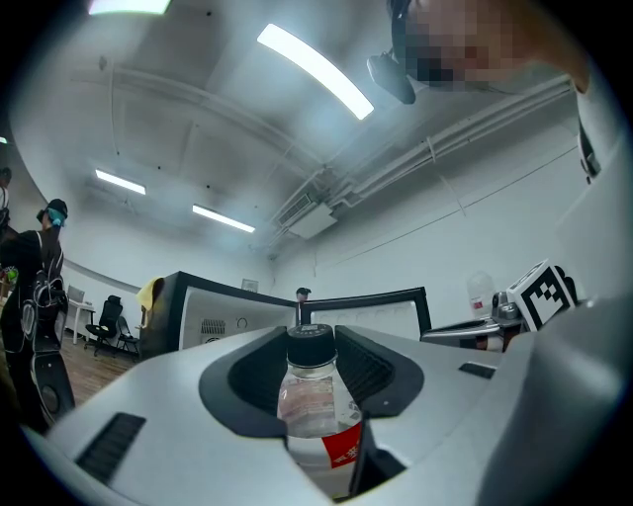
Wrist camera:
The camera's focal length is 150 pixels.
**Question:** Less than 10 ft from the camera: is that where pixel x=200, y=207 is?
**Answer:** Yes.

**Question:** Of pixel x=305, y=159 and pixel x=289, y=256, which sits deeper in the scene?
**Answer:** Pixel x=289, y=256.

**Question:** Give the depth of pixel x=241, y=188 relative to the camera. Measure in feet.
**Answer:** Roughly 8.6 ft.

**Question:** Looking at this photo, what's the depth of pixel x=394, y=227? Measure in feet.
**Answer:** Roughly 7.0 ft.

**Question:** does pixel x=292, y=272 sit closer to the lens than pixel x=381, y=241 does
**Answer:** No.

